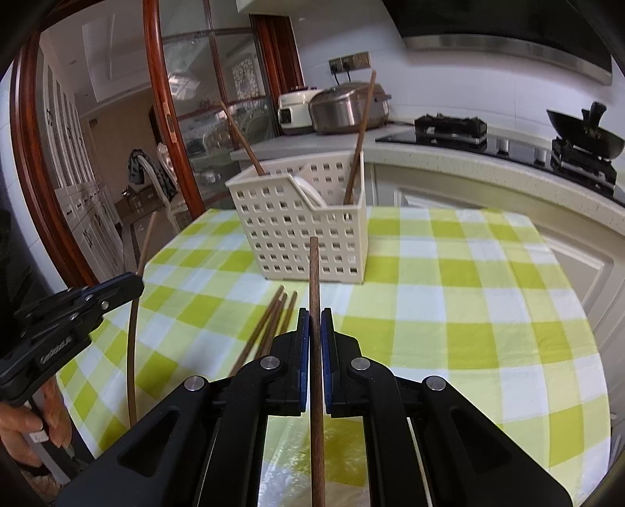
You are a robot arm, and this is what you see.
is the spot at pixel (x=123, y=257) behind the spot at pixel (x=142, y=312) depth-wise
Yes
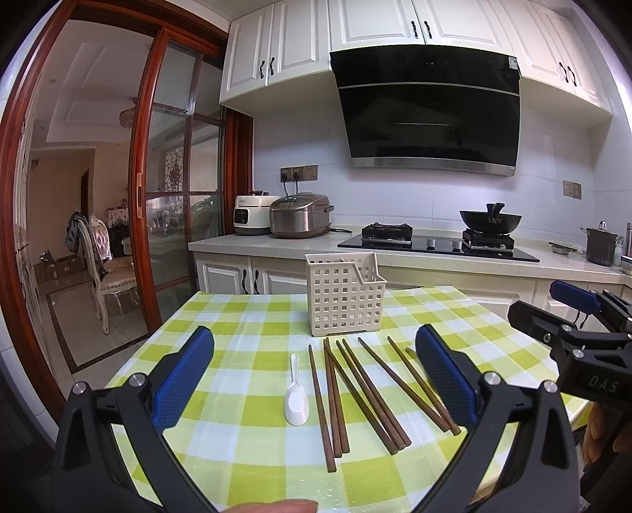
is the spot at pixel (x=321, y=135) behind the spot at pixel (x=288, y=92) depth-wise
Yes
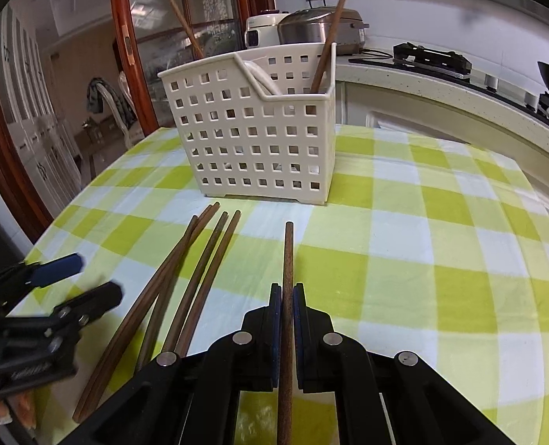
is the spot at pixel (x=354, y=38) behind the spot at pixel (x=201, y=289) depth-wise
Yes
